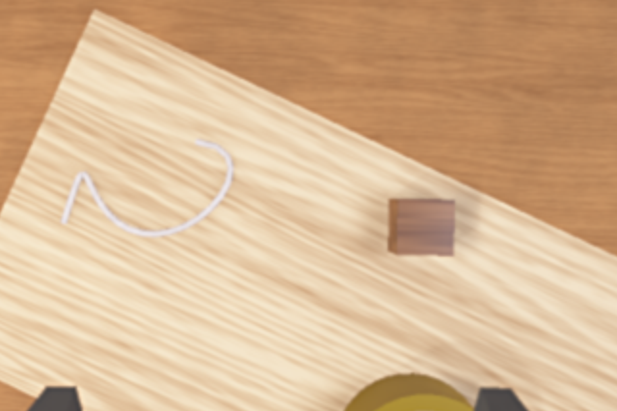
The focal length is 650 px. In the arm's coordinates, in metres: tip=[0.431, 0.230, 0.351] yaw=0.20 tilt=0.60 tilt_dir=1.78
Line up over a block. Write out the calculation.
Block: pixel (421, 226)
Spot straight below the gripper: (281, 253)
Error right in the image ≈ 0.081 m
Error up in the image ≈ 0.018 m
Image right, in the arm's axes = (cos(yaw), sin(yaw)) = (cos(0.20), sin(0.20)) = (0.980, 0.199)
Image up, in the arm's axes = (-sin(yaw), cos(yaw)) = (-0.199, 0.980)
Move = error right · image right + error up · image up = 0.081 · (0.980, 0.199) + 0.018 · (-0.199, 0.980) = (0.076, 0.034) m
New position = tip + move = (0.431, 0.230) + (0.076, 0.034) = (0.507, 0.264) m
Distance to move = √(0.076² + 0.034²) = 0.083 m
Lined up to begin with (within 0.02 m)? 0.083 ≥ 0.02, so no
